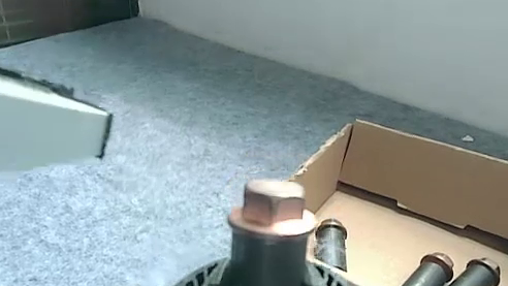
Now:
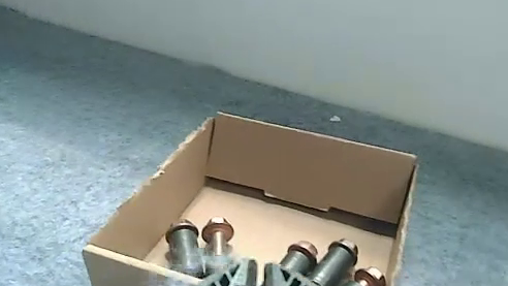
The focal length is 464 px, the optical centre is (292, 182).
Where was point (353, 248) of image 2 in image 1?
[495, 268]
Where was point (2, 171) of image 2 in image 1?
[155, 160]
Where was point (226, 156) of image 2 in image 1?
[361, 163]
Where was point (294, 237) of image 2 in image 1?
[428, 250]
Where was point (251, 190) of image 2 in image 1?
[384, 199]
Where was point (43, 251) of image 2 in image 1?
[190, 234]
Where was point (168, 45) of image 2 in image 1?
[302, 60]
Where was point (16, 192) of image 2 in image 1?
[166, 179]
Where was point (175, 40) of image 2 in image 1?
[309, 55]
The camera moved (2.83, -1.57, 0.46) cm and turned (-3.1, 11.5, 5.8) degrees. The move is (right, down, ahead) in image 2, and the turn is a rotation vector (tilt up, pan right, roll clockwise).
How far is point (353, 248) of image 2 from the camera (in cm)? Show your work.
Match in image 1: (495, 268)
Lens distortion: small
Without the rotation = (495, 268) rotated by (3.1, -11.5, -5.8) degrees = (397, 223)
Parallax in x = 397 - 353 = 44 px
Pixels from centre = 397 - 292 = 105 px
Depth = (focal length · move right - pixels from centre · move ahead) / parallax = (464 · 2.83 - 105 · 0.46) / 44 = (1313.12 - 48.3) / 44 = 1264.82 / 44 = 28.7 cm
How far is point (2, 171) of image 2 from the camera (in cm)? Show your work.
Match in image 1: (155, 160)
Lens distortion: small
Without the rotation = (155, 160) rotated by (3.1, -11.5, -5.8) degrees = (42, 152)
Parallax in x = 42 - 2 = 40 px
Pixels from centre = 42 - 292 = -250 px
Depth = (focal length · move right - pixels from centre · move ahead) / parallax = (464 · 2.83 - (-250) · 0.46) / 40 = (1313.12 - (-115)) / 40 = 1428.12 / 40 = 35.7 cm
